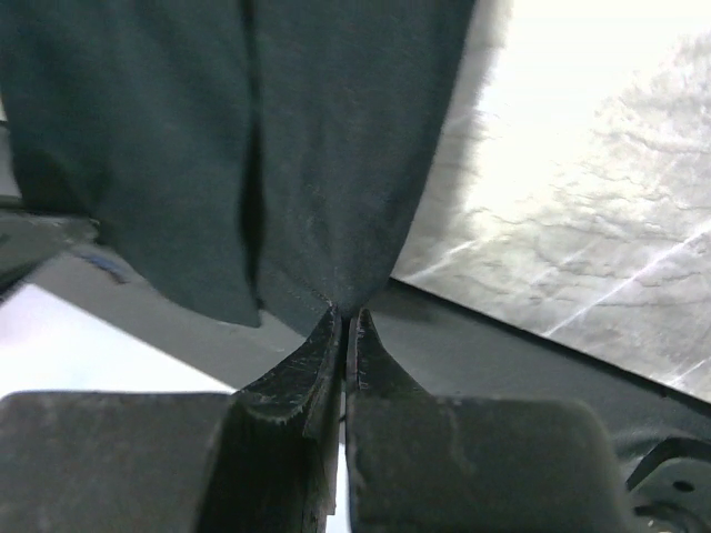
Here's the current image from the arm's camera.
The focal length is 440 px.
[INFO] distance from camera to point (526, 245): 14.0 centimeters
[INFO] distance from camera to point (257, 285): 20.2 centimeters
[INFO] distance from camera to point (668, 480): 15.5 centimeters
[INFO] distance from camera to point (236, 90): 15.4 centimeters
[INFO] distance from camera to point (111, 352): 31.8 centimeters
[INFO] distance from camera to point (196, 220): 19.0 centimeters
